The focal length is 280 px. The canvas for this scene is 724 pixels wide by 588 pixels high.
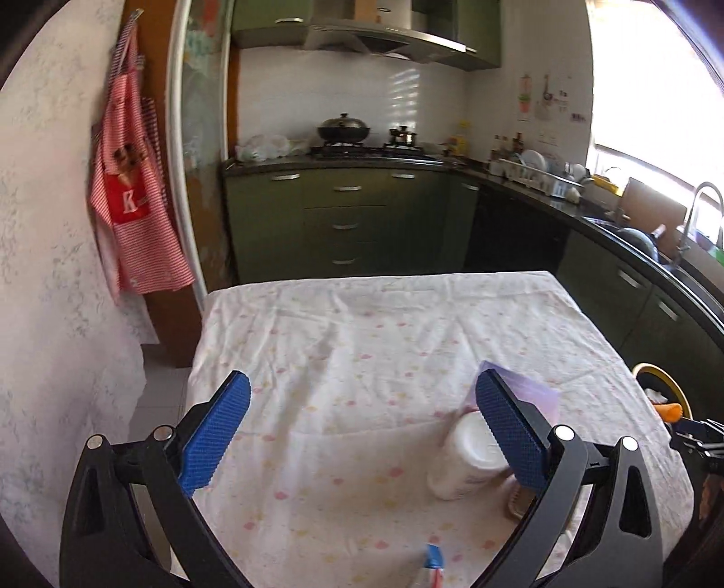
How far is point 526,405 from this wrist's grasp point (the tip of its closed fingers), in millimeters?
78

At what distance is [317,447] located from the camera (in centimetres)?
22.3

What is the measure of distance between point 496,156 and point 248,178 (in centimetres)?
150.7

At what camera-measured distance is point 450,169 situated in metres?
1.478

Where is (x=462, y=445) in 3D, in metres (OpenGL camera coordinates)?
(0.063, -0.090, -0.145)

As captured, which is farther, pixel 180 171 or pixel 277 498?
pixel 180 171

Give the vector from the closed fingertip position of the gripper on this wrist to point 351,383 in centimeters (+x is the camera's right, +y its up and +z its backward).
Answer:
(-0.8, -5.6, -15.7)

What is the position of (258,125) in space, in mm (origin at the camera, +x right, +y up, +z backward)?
(-668, 1147, -1502)

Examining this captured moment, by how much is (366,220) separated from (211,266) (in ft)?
2.896

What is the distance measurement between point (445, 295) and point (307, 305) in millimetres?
207

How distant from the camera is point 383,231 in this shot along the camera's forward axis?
160.4 centimetres

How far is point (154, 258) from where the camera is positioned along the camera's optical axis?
2.404 ft

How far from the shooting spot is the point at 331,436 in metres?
0.233

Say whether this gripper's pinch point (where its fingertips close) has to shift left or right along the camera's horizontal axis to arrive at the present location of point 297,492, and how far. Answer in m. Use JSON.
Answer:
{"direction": "left", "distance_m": 0.051}

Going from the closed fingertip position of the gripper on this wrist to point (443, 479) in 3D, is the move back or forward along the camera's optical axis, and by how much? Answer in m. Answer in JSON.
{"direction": "forward", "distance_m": 0.031}

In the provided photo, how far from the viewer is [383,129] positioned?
5.668ft

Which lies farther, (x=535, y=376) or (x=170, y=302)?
(x=170, y=302)

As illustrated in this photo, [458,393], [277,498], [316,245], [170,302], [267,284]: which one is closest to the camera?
[277,498]

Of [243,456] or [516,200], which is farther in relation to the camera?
[516,200]

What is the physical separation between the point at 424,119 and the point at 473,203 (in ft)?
3.046

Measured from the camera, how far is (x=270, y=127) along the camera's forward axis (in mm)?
1533

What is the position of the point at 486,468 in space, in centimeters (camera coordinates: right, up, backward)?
(7.6, -10.2, -13.1)

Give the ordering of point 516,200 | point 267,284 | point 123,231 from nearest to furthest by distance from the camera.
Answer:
point 267,284 → point 123,231 → point 516,200

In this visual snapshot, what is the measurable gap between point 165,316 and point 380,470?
106.0 centimetres

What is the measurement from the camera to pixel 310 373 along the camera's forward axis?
0.295m

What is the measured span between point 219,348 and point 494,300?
0.417 meters

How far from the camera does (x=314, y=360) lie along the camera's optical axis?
1.018 ft
